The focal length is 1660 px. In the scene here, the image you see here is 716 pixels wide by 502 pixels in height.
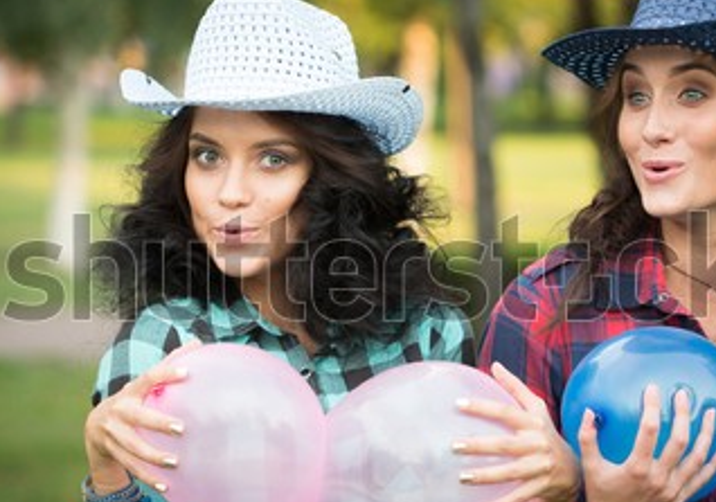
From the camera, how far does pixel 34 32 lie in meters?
21.2

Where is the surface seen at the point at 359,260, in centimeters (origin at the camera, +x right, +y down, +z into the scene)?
(0, 2, 286)

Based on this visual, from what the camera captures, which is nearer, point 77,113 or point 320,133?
point 320,133

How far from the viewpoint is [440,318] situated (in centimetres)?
289

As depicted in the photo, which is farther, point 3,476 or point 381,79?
point 3,476

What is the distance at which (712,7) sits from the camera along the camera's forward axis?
107 inches

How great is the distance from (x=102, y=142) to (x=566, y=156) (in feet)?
48.1

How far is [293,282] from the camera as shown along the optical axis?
2823 mm

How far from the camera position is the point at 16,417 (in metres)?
11.4

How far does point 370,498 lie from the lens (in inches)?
98.9

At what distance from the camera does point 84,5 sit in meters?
20.1

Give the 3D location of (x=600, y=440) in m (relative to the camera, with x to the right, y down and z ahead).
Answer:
(0.37, 0.29, 2.50)

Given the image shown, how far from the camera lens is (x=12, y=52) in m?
22.2

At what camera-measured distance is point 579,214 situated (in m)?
2.87

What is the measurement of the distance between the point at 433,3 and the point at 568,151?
754 inches

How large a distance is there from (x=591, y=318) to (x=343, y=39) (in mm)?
685

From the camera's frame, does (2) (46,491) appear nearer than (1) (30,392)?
Yes

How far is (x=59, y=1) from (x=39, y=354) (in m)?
6.80

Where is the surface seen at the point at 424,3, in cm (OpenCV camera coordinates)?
(113, -421, 2828)

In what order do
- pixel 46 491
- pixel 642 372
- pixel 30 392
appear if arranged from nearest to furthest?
pixel 642 372
pixel 46 491
pixel 30 392

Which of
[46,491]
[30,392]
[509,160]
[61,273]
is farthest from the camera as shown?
[509,160]

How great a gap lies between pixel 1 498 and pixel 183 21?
13.2 metres

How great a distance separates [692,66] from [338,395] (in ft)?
2.64
